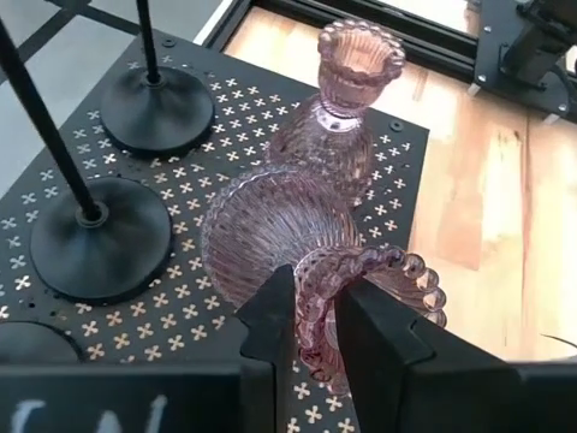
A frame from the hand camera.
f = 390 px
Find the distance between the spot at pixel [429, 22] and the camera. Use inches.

Around 20.9 in

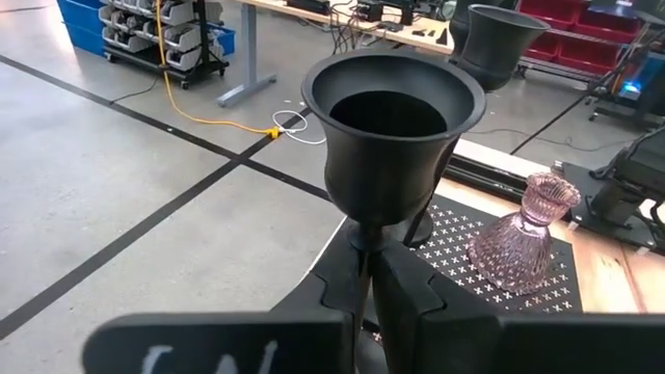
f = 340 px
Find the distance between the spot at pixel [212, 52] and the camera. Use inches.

Around 109.9 in

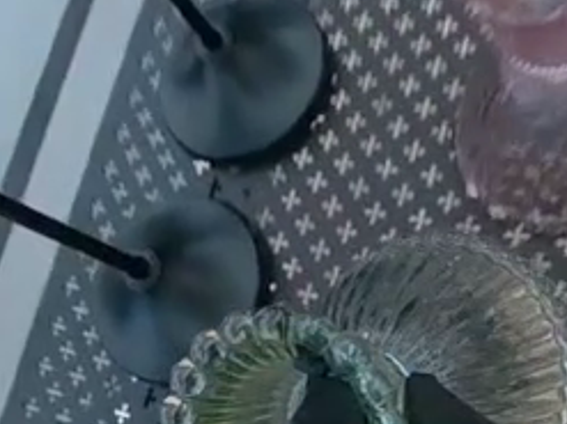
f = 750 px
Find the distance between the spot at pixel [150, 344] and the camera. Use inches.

Around 9.9 in

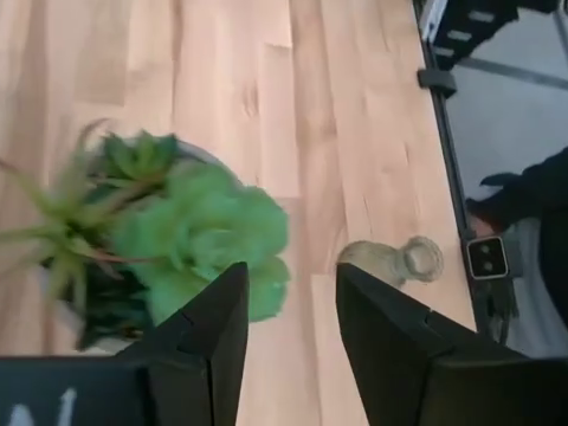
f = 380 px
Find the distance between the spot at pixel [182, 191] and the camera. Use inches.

Around 7.8 in

